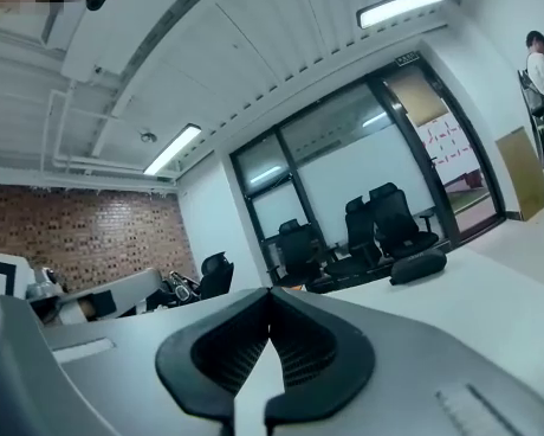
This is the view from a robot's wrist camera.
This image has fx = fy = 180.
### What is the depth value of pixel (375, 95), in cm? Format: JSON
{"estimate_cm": 200.3}

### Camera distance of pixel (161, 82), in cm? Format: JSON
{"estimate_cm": 141.8}

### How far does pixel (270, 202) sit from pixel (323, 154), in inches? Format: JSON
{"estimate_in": 43.3}

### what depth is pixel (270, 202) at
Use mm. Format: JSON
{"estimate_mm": 2842}

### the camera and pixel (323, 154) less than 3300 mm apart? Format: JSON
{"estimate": true}

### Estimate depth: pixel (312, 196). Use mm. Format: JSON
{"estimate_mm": 2528}

